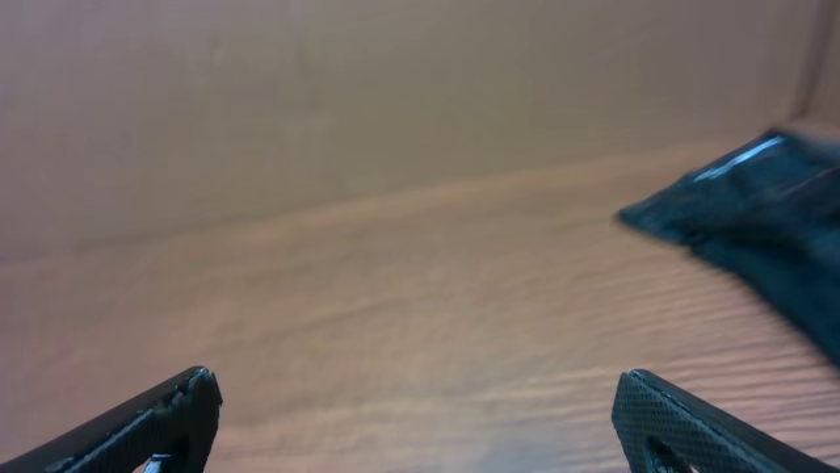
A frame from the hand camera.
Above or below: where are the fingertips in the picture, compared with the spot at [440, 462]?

Above

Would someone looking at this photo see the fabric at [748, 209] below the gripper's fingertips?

No

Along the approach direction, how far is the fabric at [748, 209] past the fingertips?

Roughly 29.7 cm

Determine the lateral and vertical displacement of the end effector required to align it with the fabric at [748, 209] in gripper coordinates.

Right 30.7 cm, down 7.0 cm

